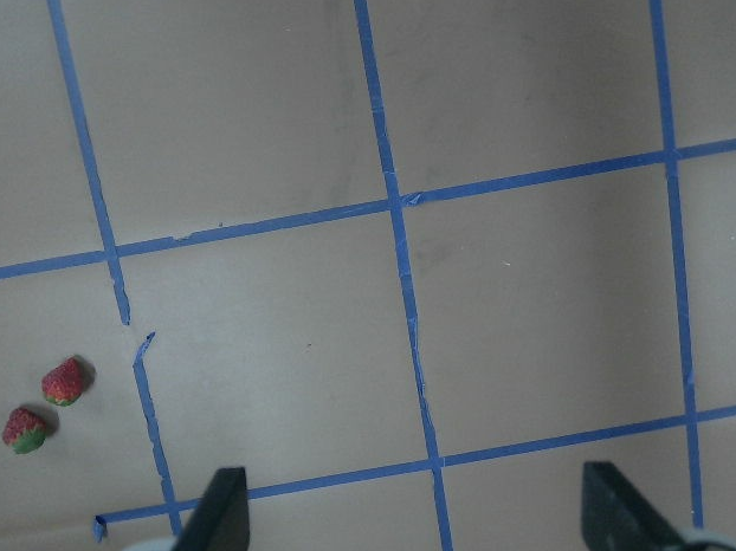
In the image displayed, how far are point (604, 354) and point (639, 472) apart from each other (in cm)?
11.9

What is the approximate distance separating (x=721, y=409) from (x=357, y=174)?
38.7 centimetres

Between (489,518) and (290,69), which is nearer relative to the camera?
(290,69)

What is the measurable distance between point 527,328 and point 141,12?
0.411m

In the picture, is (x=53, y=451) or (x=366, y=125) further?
(x=53, y=451)

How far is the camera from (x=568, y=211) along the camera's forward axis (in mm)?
464

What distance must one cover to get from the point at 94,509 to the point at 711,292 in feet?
1.908

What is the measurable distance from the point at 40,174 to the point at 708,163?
21.92 inches

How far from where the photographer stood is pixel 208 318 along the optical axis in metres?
0.472

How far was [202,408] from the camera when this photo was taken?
48.3 centimetres

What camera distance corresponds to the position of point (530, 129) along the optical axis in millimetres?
455

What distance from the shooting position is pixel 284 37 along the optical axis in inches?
17.39

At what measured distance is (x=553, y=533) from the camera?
1.658 ft

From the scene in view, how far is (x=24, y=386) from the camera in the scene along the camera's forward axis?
478 mm

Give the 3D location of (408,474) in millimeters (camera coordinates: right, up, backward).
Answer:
(37, -180, -495)

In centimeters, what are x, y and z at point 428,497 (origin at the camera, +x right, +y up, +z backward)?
(5.6, -20.2, -49.8)

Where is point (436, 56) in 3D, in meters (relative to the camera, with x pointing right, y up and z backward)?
(0.055, 0.178, -0.445)

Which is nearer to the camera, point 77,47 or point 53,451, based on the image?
point 77,47

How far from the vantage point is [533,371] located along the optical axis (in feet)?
1.585

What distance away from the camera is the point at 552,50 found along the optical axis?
1.463ft

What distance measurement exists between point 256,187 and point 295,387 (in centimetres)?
17.6
